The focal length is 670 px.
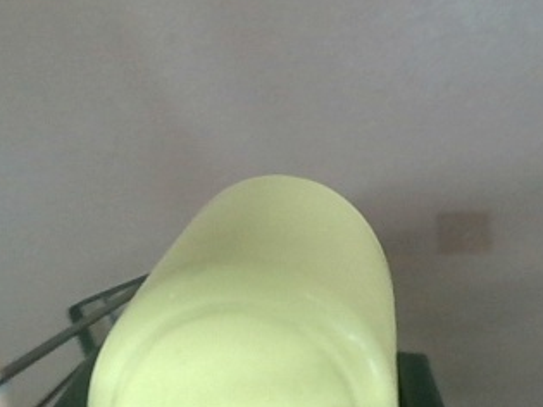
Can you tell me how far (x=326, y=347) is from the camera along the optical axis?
0.122 m

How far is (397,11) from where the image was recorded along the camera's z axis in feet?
1.177

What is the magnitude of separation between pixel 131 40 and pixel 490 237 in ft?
0.781

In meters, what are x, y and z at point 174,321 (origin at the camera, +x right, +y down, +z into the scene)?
(-0.017, 0.021, 0.125)

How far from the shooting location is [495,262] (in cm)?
36.7

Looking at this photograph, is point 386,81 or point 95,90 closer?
point 386,81

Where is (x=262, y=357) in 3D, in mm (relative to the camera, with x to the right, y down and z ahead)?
(-1, 27, 123)

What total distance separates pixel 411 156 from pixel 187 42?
147 millimetres

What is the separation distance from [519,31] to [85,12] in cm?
25.5

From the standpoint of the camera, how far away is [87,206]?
42.2 cm

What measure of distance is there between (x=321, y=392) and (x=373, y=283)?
41 mm

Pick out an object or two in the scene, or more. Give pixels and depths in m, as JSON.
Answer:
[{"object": "yellow cup", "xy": [252, 395], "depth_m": 0.124}]

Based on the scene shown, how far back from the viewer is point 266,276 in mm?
126

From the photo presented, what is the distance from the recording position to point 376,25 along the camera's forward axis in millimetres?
363

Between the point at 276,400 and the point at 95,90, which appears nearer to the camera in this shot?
the point at 276,400

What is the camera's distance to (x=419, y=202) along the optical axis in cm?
37.2

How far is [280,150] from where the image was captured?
387 millimetres

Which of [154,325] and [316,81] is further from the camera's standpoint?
[316,81]
